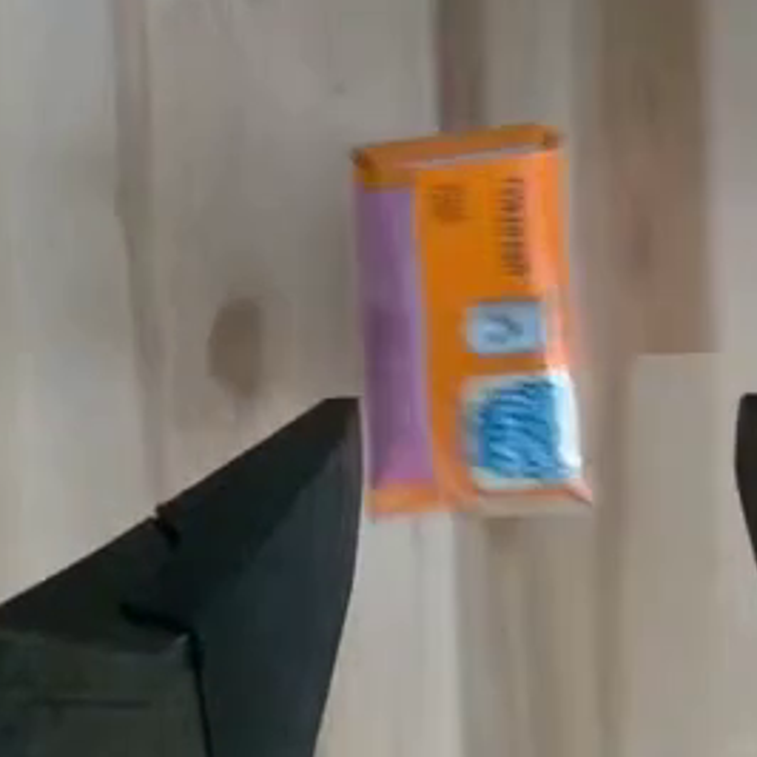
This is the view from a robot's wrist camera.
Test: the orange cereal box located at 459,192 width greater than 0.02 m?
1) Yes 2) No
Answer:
1)
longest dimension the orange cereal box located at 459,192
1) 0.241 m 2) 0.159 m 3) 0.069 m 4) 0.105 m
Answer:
3)
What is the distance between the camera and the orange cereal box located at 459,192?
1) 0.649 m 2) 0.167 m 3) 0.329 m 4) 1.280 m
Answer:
2)
